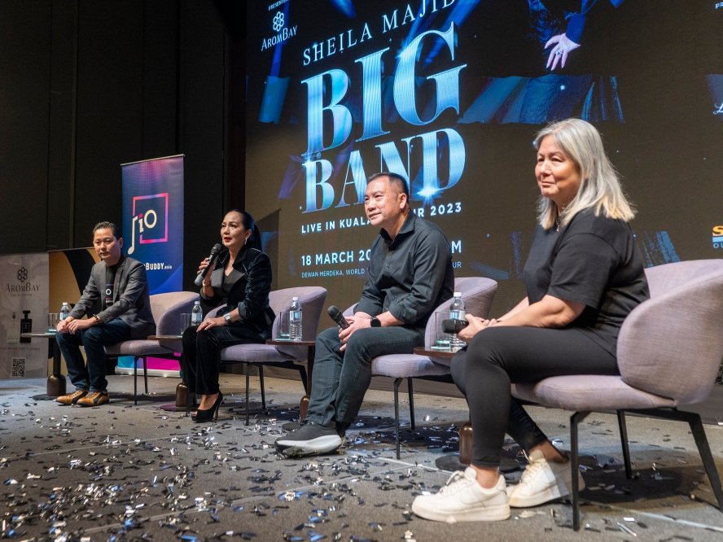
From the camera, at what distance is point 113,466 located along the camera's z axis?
2.62 meters

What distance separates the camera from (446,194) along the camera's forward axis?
4.93 m

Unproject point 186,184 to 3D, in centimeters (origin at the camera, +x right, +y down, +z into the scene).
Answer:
(-207, -103, 754)

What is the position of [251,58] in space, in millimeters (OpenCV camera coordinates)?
(-1209, -2352, 7036)

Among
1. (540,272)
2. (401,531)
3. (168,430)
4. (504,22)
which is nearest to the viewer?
(401,531)

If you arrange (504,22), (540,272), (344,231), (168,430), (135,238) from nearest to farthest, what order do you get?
(540,272), (168,430), (504,22), (344,231), (135,238)

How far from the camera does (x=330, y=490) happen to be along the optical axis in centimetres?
221

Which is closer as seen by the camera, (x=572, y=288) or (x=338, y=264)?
(x=572, y=288)

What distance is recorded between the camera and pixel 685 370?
1.83m

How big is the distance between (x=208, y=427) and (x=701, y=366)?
8.58 ft

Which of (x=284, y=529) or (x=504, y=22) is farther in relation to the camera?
(x=504, y=22)

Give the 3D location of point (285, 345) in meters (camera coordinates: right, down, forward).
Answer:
(-0.42, 0.42, 3.55)

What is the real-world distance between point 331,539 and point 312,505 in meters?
0.33

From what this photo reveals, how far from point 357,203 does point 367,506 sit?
12.8ft

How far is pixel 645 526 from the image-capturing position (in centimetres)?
179

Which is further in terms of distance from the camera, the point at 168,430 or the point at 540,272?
the point at 168,430

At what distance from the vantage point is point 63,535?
1.75 metres

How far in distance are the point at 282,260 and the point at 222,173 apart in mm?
1782

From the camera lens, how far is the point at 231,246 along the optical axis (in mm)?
4138

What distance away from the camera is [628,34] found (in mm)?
3983

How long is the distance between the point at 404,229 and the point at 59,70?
647 cm

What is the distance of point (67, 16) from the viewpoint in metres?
7.85

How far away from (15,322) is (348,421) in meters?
5.17
